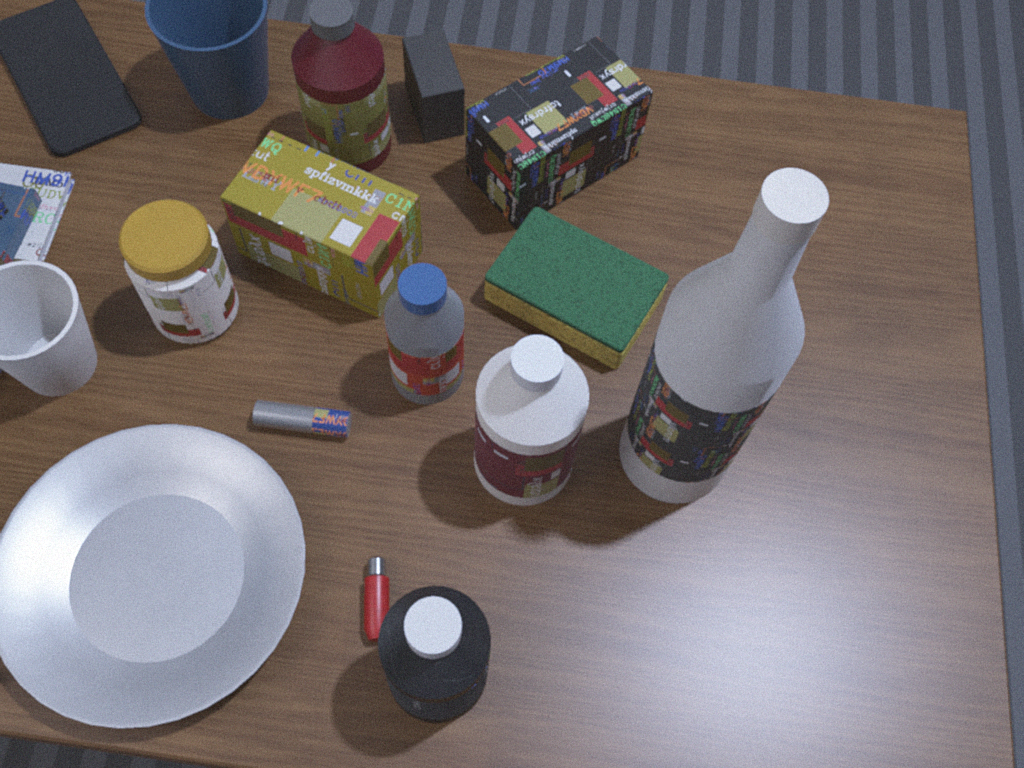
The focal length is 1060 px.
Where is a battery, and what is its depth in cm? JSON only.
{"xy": [302, 418], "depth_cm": 72.1}
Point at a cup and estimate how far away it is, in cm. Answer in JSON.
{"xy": [219, 69], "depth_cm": 78.8}
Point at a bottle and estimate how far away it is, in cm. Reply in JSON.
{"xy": [425, 335], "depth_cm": 66.7}
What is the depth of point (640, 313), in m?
0.752
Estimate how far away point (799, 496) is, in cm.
73.0
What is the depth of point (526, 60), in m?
0.893
